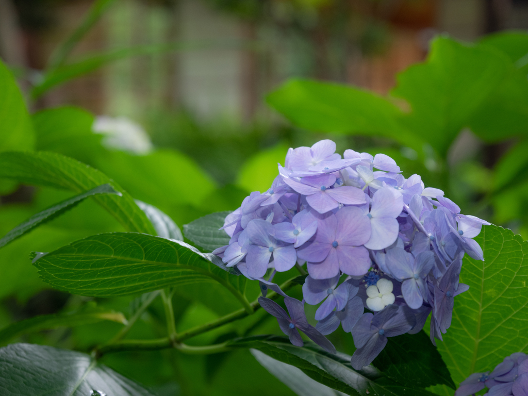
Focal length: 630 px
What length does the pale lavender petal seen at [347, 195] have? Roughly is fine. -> approx. 2cm
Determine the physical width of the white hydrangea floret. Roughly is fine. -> approx. 2cm
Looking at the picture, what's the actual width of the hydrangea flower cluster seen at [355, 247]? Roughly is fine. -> approx. 13cm
